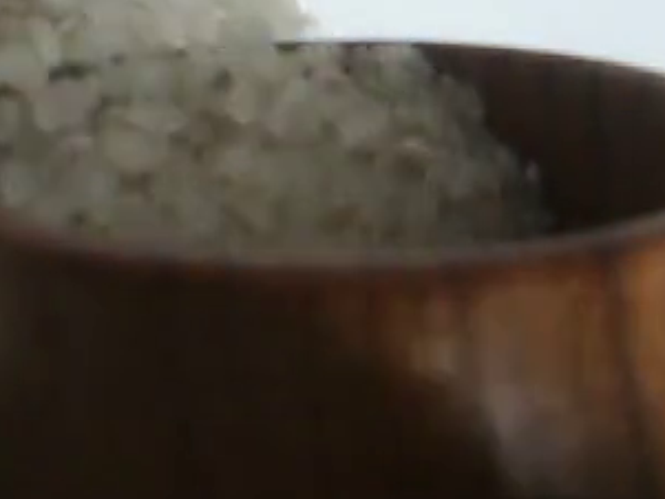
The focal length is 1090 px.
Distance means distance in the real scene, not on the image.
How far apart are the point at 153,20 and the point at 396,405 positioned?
12.2cm

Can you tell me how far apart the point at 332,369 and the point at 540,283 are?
0.01 metres

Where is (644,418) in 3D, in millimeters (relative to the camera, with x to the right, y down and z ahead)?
(20, 11, 72)

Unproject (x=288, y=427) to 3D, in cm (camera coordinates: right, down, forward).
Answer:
(-0.3, 1.0, 6.6)

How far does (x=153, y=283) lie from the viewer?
0.07m

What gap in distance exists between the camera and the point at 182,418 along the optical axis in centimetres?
6.7

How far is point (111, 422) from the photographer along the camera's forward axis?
2.67 inches

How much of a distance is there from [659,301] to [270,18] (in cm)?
12.4

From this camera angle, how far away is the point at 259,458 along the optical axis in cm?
6.6

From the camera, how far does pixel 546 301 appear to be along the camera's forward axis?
6.8 cm

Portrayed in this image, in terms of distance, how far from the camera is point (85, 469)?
2.72 inches

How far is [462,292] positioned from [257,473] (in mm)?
16

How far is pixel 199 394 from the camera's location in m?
0.07

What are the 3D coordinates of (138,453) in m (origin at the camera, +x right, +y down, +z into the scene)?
(-0.012, 0.012, 0.068)

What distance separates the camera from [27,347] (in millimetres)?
70

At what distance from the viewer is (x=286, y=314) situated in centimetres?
6.5
